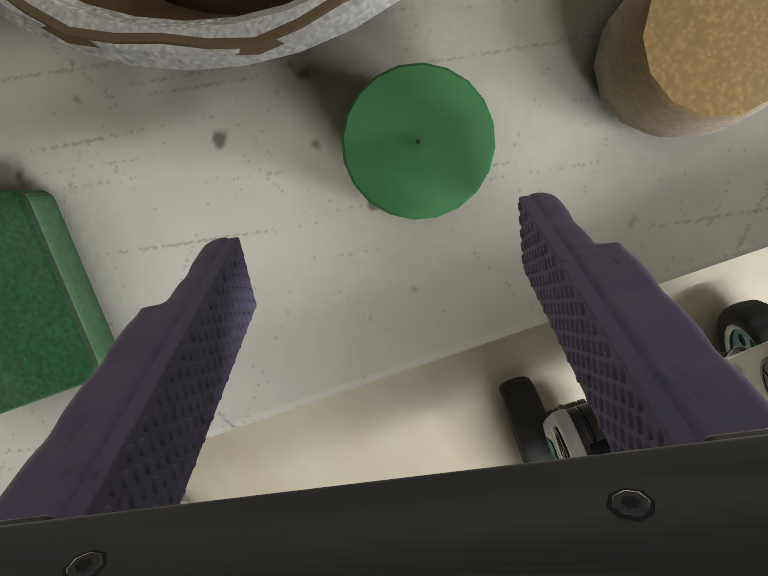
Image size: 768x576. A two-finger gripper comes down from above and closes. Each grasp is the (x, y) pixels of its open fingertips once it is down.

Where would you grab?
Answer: [[321, 136], [511, 157]]

